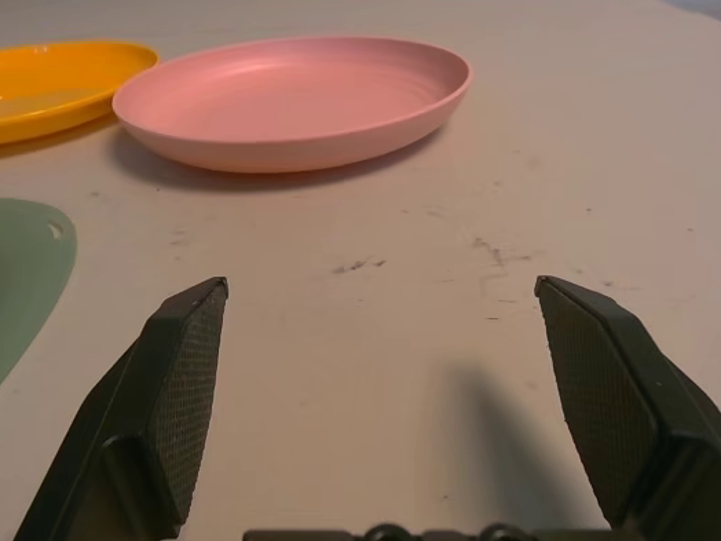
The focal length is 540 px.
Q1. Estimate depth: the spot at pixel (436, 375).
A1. Looks like 15 centimetres.

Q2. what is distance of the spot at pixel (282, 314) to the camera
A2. About 17 centimetres.

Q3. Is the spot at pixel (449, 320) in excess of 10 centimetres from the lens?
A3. yes

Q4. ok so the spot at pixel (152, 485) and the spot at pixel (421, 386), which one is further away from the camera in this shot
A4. I think the spot at pixel (421, 386).

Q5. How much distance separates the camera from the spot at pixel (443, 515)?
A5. The camera is 12 centimetres from the spot at pixel (443, 515).

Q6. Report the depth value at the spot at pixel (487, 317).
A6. 17 centimetres, roughly.

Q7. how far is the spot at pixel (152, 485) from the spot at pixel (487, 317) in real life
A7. Straight line: 12 centimetres.

